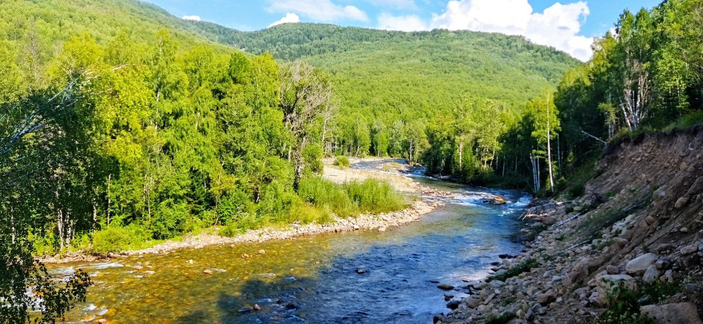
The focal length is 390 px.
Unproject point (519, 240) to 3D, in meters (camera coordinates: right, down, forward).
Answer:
(11.59, 5.37, 26.80)

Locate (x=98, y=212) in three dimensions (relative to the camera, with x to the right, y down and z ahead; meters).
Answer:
(-15.11, 2.98, 23.20)

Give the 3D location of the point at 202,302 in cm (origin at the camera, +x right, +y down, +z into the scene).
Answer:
(-632, 593, 1648)

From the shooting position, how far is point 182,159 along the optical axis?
25812mm

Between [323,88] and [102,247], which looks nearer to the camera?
[102,247]

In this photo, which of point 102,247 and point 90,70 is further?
point 102,247

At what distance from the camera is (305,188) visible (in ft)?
111

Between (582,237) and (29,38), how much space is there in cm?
8209

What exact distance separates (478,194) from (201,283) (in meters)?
40.5

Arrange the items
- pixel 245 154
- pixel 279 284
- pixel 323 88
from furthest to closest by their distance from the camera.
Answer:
pixel 323 88 > pixel 245 154 > pixel 279 284

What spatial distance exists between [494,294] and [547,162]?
134 ft

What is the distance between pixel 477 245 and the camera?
25.9 m

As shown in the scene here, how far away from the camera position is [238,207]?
28531 mm

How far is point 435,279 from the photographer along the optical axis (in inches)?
770

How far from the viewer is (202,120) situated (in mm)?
27719

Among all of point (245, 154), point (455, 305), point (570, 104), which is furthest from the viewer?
point (570, 104)

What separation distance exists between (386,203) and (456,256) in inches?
527

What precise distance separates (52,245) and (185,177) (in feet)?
25.6

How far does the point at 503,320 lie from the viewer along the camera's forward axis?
11.1m

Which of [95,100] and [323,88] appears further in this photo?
[323,88]

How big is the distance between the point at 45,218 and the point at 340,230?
75.7 feet

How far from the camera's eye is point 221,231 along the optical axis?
88.8 feet

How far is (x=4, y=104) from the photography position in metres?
8.98
